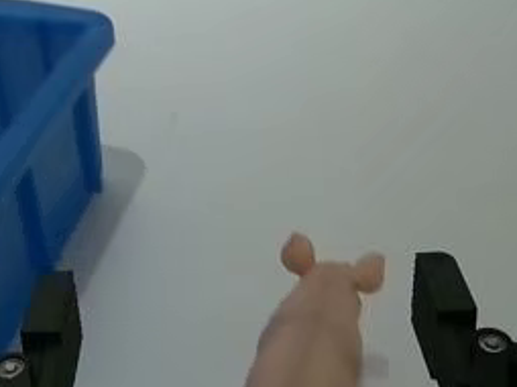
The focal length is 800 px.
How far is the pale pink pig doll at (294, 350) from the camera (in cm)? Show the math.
Actual size ≈ 2.8 cm
Opposite edges: (258, 341), (361, 367)
Size in pixels = √((361 − 258)² + (367 − 341)²) = 106 px
Distance = focal length × actual size ÷ size in pixels = 800 × 2.8 ÷ 106 = 21.1 cm
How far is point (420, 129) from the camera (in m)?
0.359
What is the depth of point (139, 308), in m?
0.274
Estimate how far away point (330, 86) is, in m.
0.388
